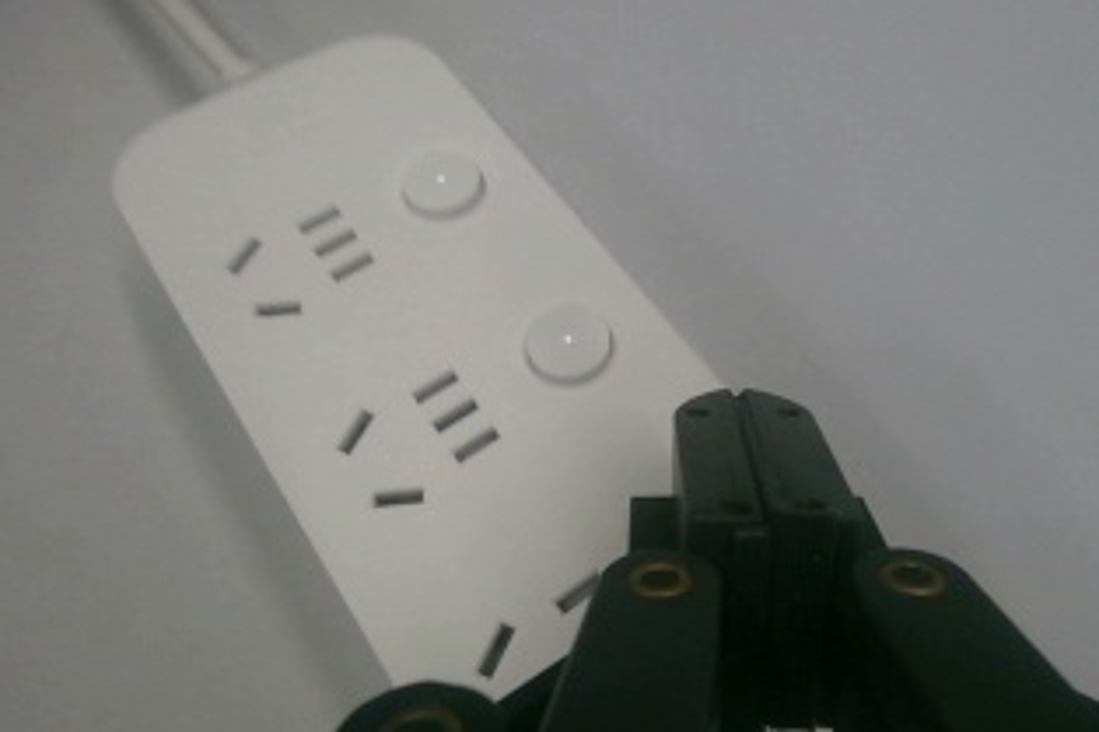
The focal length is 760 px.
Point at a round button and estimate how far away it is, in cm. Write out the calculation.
Location: (568, 337)
Edges: (526, 343), (610, 343)
Apparent span = 610 - 526 = 84 px
Physical span ≈ 1.4 cm
Depth = focal length × physical span / apparent span = 760 × 1.4 / 84 = 12.7 cm
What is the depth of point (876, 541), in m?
0.079
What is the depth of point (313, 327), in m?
0.128
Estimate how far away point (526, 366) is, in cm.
12.6
